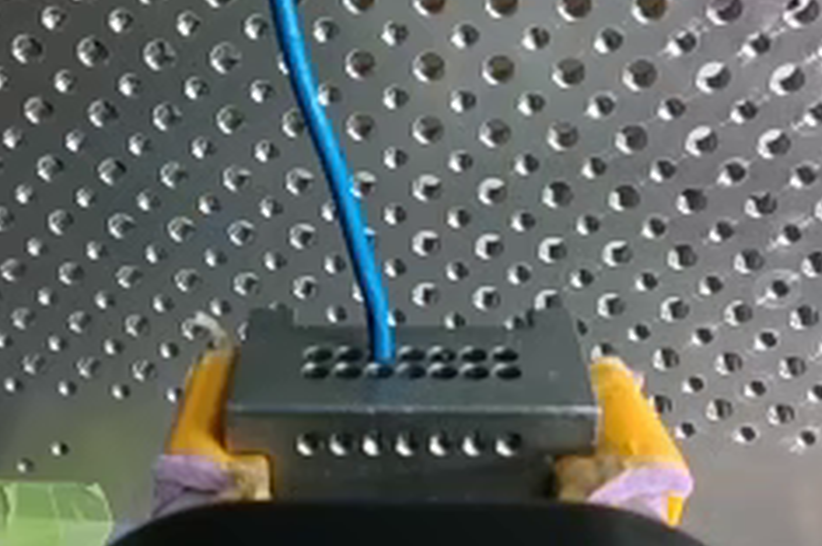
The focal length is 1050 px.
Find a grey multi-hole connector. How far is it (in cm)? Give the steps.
Location: (442, 425)
Edge pixels: (228, 407), (595, 403)
Apparent size = √((595 − 228)² + (407 − 403)²) = 367 px
Real size ≈ 4.0 cm
Distance = focal length × real size ÷ apparent size = 1050 × 4.0 ÷ 367 = 11.4 cm
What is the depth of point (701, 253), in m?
0.322
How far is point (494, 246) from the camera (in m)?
0.333
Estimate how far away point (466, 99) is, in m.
0.309
